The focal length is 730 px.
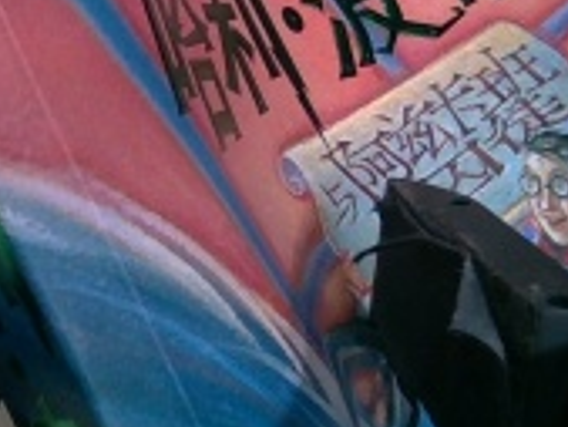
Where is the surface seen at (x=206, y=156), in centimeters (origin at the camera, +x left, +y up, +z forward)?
(1.0, 0.7, 9.1)

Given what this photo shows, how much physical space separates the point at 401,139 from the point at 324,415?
6.2 centimetres

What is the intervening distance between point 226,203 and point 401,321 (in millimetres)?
27

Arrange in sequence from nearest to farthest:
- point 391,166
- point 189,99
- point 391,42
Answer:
1. point 189,99
2. point 391,166
3. point 391,42

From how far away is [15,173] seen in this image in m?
0.071

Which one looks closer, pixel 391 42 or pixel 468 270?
pixel 468 270

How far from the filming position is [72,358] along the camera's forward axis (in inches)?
2.76

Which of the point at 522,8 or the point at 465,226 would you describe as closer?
the point at 465,226

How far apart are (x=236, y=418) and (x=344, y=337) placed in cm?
2.4

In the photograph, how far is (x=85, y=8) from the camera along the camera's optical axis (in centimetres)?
8.2

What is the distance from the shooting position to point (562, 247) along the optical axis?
0.146 m

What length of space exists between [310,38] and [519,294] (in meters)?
0.054

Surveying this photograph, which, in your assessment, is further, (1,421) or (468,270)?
(1,421)

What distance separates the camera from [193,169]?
0.290ft

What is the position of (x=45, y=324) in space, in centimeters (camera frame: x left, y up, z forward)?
(2.4, -1.1, 7.1)

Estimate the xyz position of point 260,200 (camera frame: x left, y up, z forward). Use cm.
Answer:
(0.3, 0.2, 9.6)

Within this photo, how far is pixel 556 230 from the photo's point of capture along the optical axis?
0.478ft

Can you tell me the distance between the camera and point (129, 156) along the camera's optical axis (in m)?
0.080

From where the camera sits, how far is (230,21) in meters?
0.105

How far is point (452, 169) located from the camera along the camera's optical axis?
14.0 cm

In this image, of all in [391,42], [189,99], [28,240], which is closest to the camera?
[28,240]

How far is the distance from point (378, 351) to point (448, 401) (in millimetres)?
13

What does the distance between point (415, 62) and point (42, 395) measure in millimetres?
97
